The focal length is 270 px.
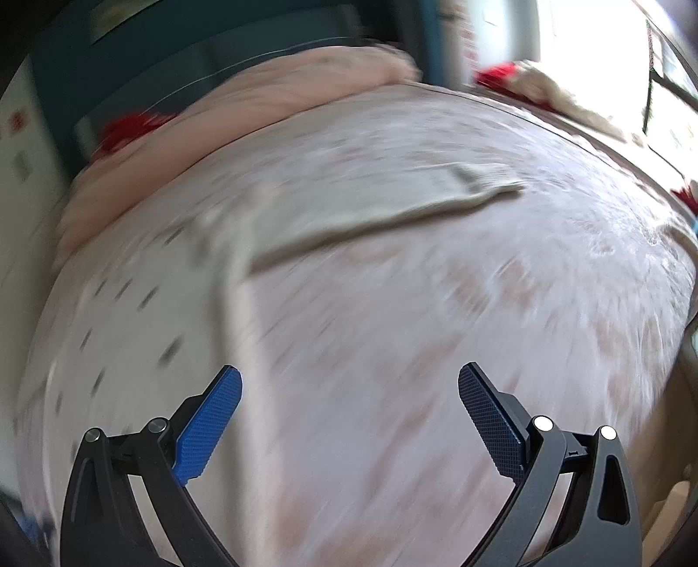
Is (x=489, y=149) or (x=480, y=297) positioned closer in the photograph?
(x=480, y=297)

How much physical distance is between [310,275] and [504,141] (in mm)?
523

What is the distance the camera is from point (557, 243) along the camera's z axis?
0.252 metres

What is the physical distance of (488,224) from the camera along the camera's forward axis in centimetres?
29.2

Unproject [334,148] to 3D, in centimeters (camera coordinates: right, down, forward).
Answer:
(-3.3, -31.6, 53.2)

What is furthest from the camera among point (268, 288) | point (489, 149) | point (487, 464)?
point (489, 149)

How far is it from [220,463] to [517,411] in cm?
20.7

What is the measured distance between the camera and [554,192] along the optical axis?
31.6cm

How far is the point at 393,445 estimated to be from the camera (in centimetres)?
16.9

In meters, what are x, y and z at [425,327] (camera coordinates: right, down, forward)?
(0.065, 0.030, 0.225)

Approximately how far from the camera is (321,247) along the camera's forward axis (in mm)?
319

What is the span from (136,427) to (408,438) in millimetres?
271

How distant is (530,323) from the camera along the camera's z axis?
202 millimetres

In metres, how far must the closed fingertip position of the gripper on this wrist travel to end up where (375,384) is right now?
0.083

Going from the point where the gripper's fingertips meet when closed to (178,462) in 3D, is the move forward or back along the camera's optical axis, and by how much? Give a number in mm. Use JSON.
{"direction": "back", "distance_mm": 74}

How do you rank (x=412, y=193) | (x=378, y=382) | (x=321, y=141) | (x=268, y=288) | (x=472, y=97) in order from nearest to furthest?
(x=378, y=382) → (x=268, y=288) → (x=412, y=193) → (x=321, y=141) → (x=472, y=97)

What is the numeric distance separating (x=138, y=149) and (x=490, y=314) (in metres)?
1.144

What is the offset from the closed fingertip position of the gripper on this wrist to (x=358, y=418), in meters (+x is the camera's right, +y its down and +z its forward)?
(0.005, 0.057, 0.057)

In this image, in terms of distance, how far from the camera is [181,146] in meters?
0.691

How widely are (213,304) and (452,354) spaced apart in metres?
0.250

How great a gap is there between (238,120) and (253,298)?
83.7cm

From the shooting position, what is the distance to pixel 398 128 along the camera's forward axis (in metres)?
0.564

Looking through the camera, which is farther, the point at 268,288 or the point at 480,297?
the point at 268,288

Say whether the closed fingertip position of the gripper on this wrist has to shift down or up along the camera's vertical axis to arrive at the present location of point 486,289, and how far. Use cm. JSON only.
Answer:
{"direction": "up", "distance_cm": 4.0}

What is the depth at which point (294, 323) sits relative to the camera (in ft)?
0.833

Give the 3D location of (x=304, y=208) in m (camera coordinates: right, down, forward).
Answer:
(-0.068, -0.125, 0.384)

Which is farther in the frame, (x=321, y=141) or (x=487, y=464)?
(x=321, y=141)
